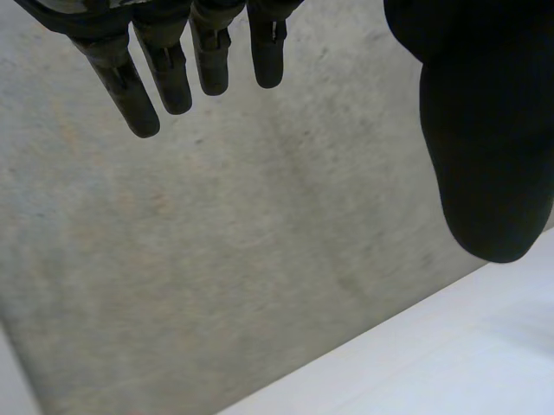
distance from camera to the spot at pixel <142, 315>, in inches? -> 24.6
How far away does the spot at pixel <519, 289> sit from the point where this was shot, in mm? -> 599
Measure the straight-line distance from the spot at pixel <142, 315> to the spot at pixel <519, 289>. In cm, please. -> 68.4
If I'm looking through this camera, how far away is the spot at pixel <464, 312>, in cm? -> 60.3
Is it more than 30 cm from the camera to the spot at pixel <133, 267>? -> yes
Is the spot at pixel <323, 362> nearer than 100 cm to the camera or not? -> yes
